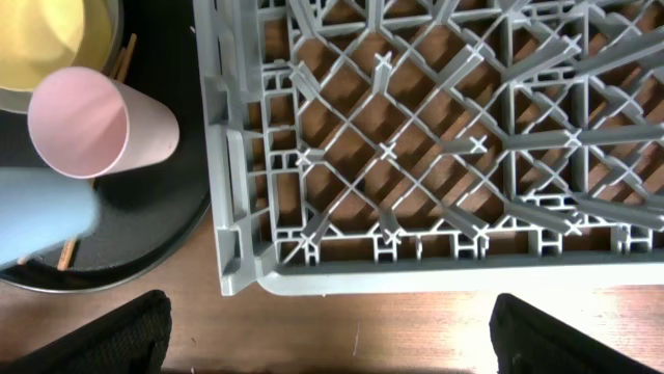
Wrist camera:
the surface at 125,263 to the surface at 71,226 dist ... 0.067 m
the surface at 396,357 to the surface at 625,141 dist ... 0.251 m
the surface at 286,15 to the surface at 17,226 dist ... 0.343 m
